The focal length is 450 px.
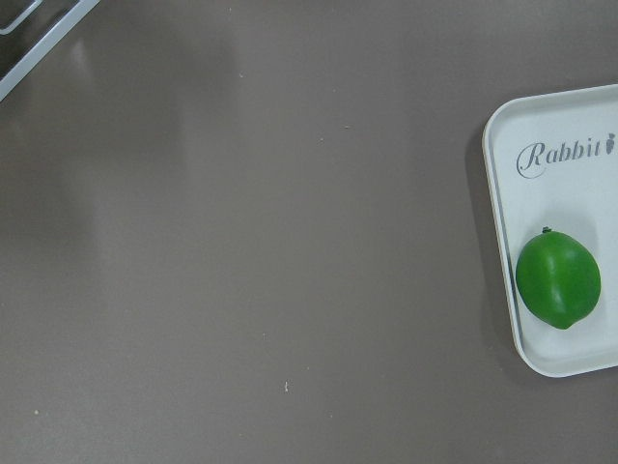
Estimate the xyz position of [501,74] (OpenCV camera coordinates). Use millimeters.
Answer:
(155, -129, 361)

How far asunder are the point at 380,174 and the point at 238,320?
0.16 m

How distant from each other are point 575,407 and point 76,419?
1.286 ft

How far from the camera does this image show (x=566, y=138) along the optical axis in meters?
0.36

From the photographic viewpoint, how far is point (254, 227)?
34.6cm

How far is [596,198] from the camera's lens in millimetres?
364

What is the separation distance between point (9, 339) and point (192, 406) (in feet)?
0.47

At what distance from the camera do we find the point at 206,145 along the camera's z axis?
0.34 m

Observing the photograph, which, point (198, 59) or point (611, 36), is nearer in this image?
point (198, 59)

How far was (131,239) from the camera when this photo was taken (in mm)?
339

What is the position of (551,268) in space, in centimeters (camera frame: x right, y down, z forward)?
(17.3, 2.4, 32.0)

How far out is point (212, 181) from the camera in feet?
1.13

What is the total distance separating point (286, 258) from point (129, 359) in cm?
14.0

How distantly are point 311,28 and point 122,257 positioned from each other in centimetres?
22.8

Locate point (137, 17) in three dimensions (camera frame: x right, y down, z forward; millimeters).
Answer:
(-131, -165, 341)

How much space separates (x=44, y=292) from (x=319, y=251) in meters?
0.21

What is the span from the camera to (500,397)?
35.9cm

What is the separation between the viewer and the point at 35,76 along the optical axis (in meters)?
0.34

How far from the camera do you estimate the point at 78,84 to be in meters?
0.34

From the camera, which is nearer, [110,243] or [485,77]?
[110,243]
